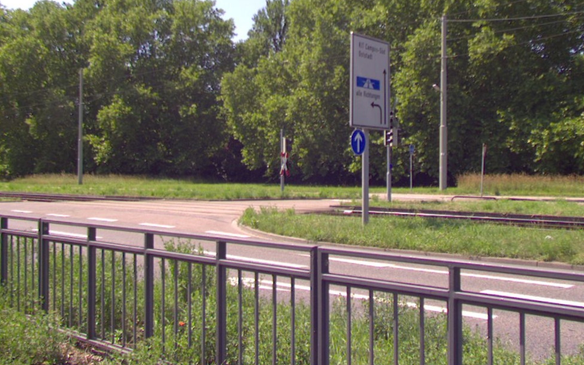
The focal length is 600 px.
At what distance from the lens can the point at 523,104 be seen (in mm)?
41271

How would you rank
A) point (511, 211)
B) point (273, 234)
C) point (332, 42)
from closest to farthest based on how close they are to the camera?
1. point (273, 234)
2. point (511, 211)
3. point (332, 42)

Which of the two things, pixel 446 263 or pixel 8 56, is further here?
pixel 8 56

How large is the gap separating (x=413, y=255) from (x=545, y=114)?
33.2 m

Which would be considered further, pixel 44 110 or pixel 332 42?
pixel 44 110

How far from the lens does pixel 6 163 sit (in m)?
65.7

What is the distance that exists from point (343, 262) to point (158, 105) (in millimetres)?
56491

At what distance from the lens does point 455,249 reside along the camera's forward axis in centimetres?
1144

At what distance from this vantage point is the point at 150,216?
68.1 feet

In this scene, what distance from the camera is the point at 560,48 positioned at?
1770 inches

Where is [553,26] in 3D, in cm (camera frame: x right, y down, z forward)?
(1878, -1095, 4304)

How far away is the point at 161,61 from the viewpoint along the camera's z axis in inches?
2645

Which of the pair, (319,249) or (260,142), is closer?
(319,249)

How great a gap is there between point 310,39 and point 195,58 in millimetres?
22412

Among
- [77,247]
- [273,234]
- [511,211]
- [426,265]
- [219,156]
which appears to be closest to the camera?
[426,265]

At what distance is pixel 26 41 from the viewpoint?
214ft

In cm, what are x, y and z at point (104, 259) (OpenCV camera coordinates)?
(-332, 132, 1053)

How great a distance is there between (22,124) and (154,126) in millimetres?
14745

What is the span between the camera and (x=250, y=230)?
15.7m

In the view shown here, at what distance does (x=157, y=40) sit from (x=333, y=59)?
2718 cm

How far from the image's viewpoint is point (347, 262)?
10.9 m

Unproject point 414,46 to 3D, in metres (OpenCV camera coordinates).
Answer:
(8.47, -9.21, 41.55)

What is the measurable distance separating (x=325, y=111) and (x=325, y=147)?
2825 millimetres
